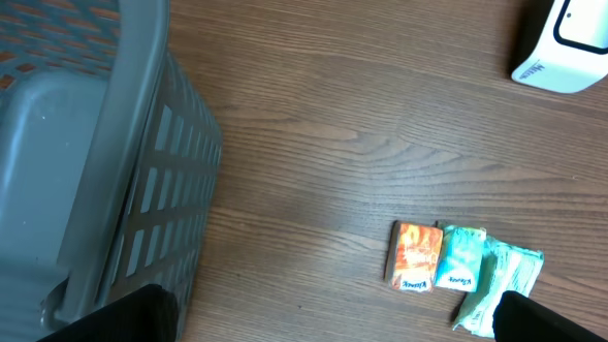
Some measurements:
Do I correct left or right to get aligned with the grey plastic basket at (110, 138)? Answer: Left
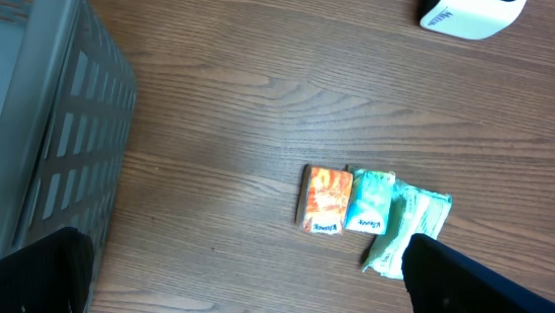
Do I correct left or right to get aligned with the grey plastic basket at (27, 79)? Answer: Left
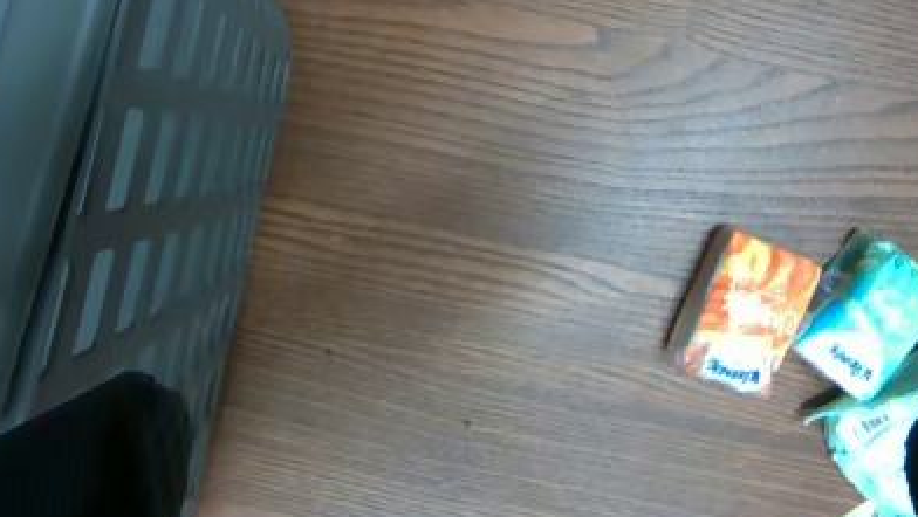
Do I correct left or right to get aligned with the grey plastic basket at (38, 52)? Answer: Left
